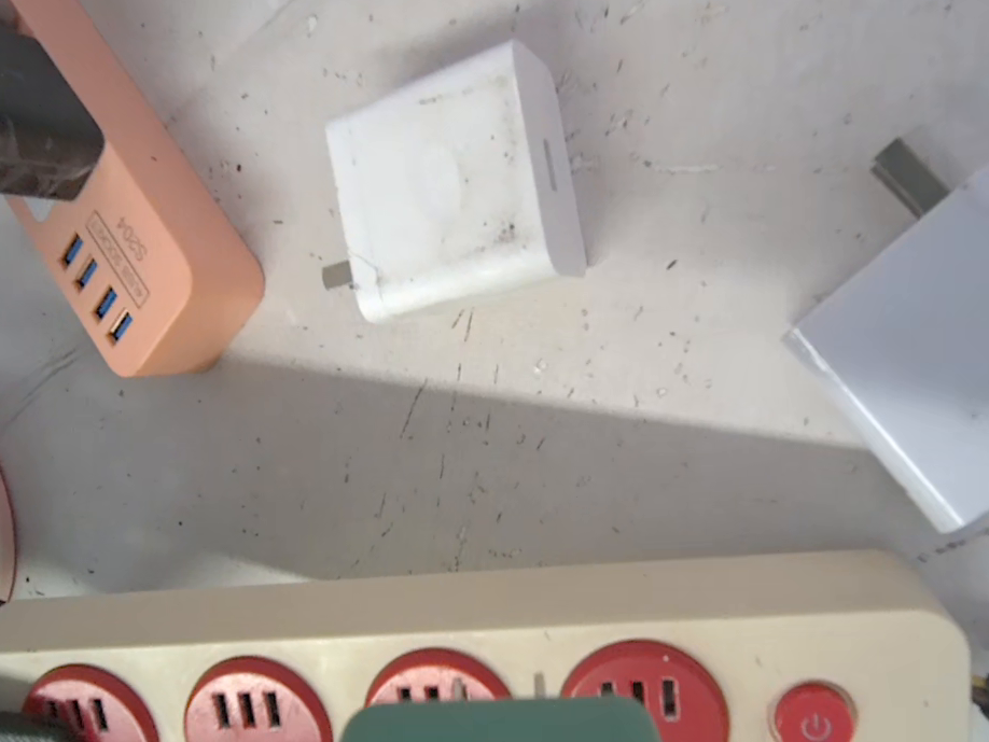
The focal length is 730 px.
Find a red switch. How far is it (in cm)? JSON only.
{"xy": [811, 716], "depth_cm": 13.6}
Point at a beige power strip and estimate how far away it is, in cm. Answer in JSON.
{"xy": [782, 623], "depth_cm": 13.6}
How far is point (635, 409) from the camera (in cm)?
20.0
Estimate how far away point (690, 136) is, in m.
0.187
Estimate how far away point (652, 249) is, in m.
0.194
